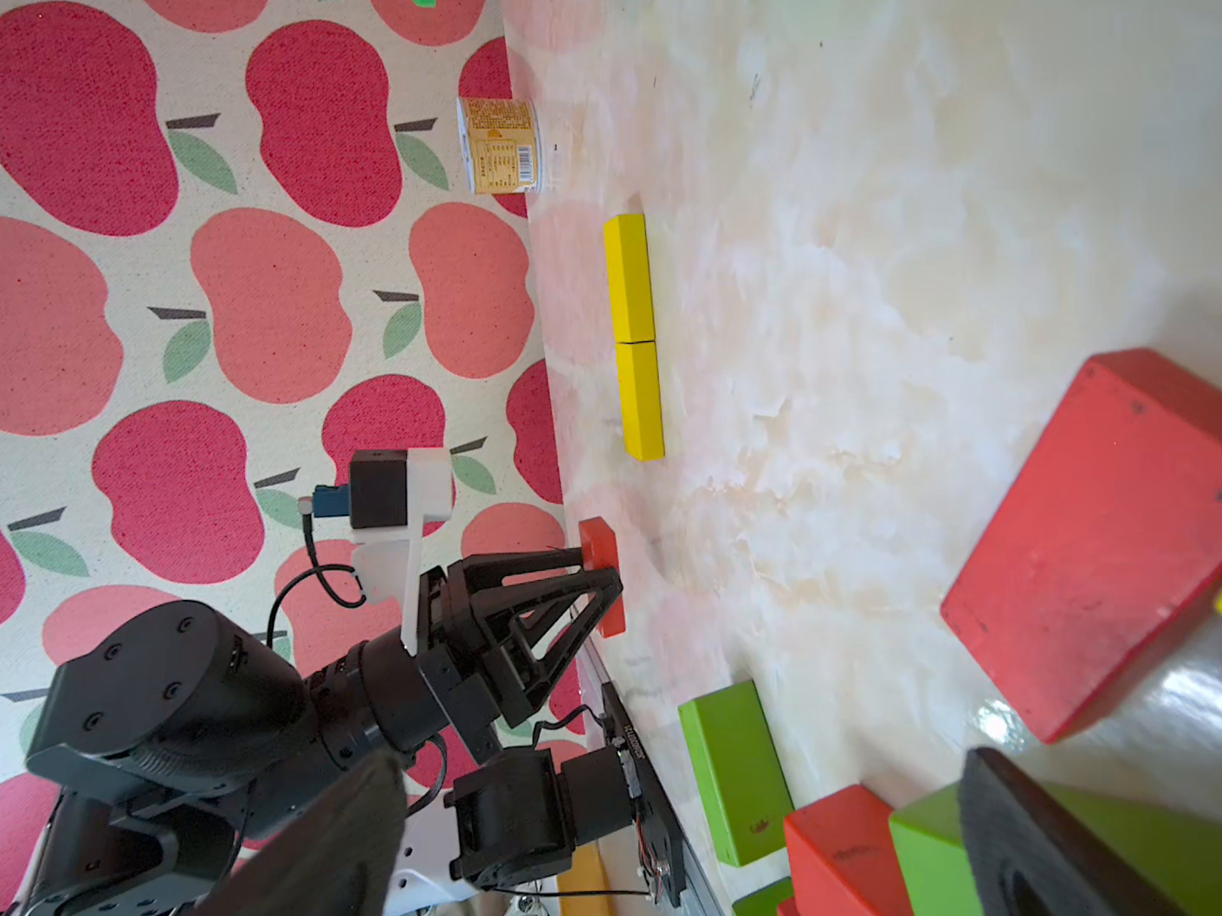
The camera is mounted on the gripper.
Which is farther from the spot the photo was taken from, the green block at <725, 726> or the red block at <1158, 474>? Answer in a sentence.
Checking the green block at <725, 726> against the red block at <1158, 474>, the farther from the camera turns out to be the green block.
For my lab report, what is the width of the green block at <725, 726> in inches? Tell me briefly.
Width-wise, the green block at <725, 726> comes in at 1.4 in.
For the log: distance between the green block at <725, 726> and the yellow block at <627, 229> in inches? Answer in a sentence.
The direct distance between the green block at <725, 726> and the yellow block at <627, 229> works out to 8.9 in.
